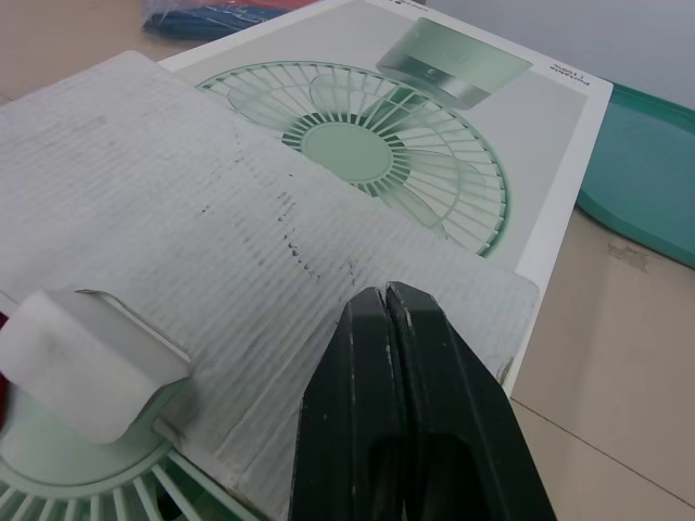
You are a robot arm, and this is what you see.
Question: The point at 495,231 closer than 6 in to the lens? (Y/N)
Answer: Y

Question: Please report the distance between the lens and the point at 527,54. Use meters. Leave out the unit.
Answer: 0.219

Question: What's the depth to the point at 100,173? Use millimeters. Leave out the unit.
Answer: 113

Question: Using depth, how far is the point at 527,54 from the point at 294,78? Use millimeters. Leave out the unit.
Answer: 129

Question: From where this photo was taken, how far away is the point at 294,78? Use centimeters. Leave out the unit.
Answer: 16.4

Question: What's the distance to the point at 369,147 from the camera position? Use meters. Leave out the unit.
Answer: 0.146

